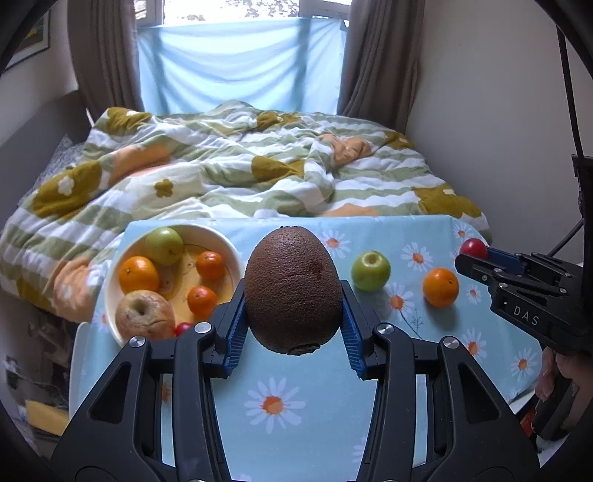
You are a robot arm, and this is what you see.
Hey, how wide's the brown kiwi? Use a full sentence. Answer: Measured across, the brown kiwi comes to 1.7 inches.
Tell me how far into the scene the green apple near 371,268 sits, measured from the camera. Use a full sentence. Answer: Looking through the camera, the green apple near 371,268 is about 10.5 inches away.
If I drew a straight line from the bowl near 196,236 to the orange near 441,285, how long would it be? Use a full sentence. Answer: The bowl near 196,236 and the orange near 441,285 sit about 13.7 inches from each other.
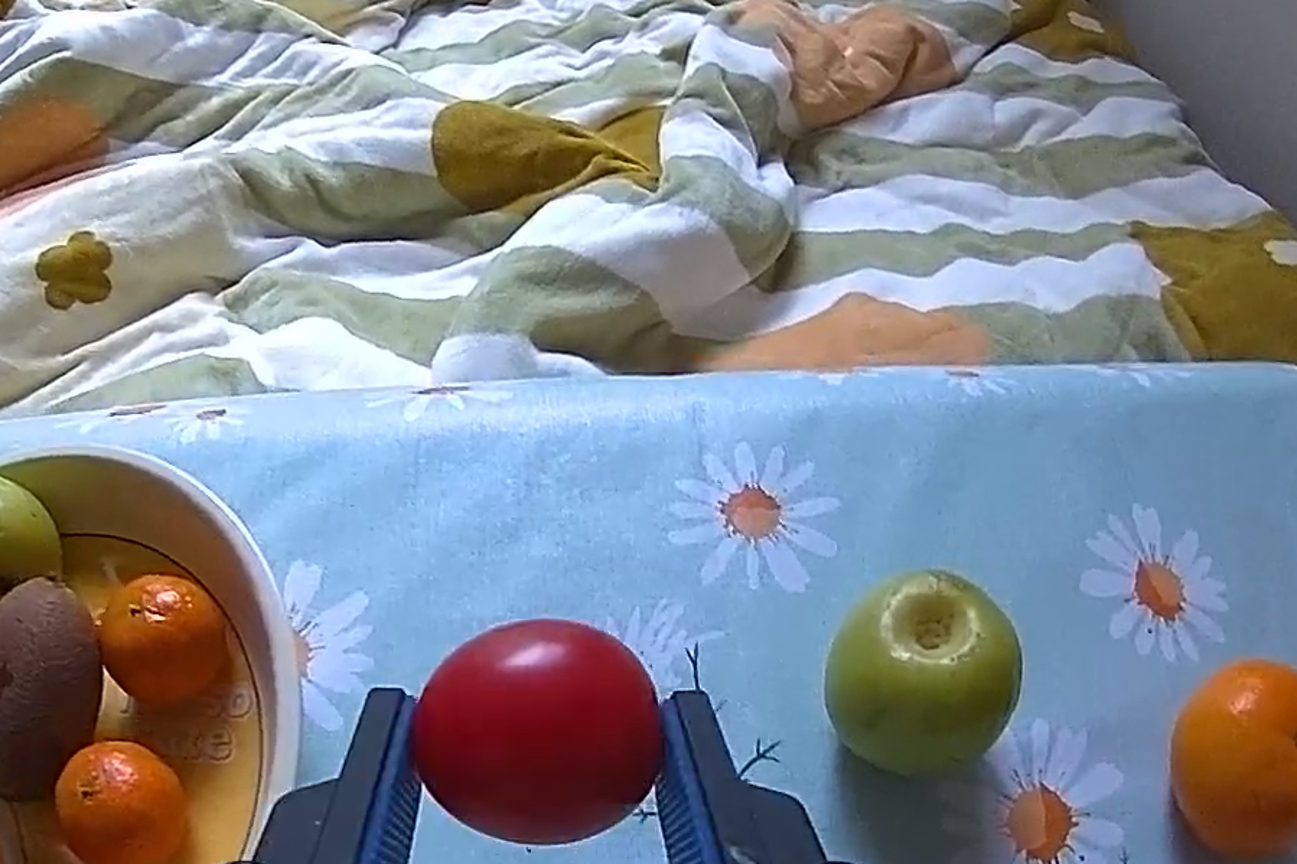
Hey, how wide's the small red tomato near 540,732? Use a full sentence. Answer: Measured across, the small red tomato near 540,732 comes to 1.2 inches.
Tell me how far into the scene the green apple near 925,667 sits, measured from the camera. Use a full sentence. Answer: Looking through the camera, the green apple near 925,667 is about 7.6 inches away.
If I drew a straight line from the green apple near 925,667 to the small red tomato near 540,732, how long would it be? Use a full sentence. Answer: The green apple near 925,667 and the small red tomato near 540,732 sit about 5.1 inches from each other.
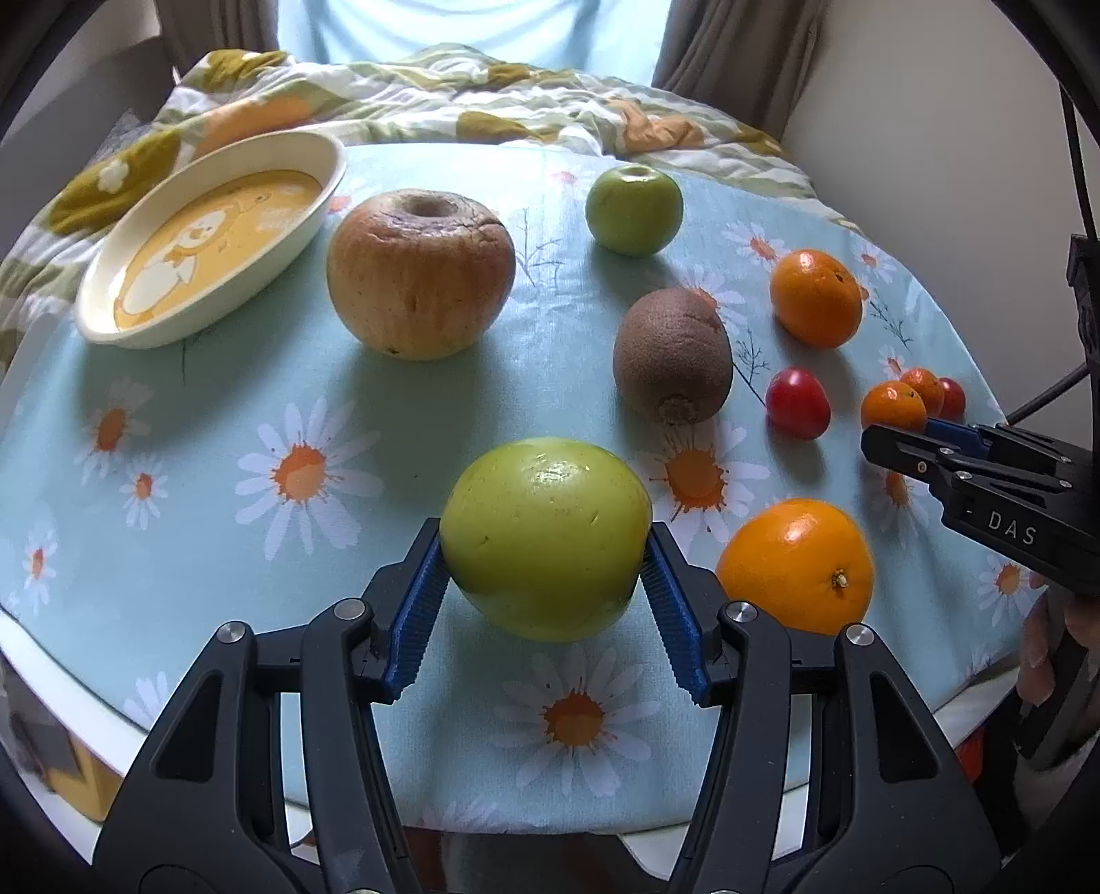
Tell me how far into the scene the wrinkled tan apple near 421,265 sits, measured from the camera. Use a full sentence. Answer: Looking through the camera, the wrinkled tan apple near 421,265 is about 4.8 inches away.
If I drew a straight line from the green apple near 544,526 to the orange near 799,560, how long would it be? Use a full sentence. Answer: The green apple near 544,526 and the orange near 799,560 sit about 3.0 inches from each other.
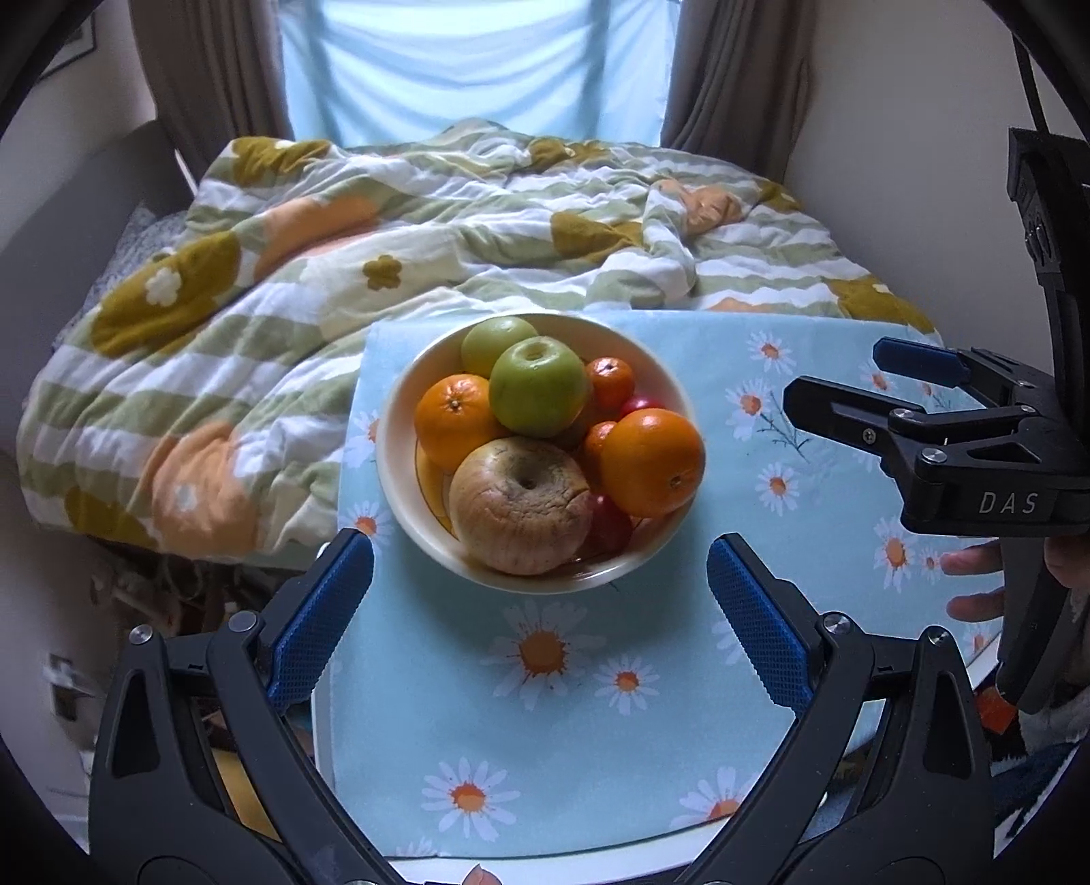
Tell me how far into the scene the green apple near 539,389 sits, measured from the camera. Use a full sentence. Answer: Looking through the camera, the green apple near 539,389 is about 8.1 inches away.
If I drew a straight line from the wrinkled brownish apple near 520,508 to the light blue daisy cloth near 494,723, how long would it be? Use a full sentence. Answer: The wrinkled brownish apple near 520,508 and the light blue daisy cloth near 494,723 sit about 5.0 inches from each other.
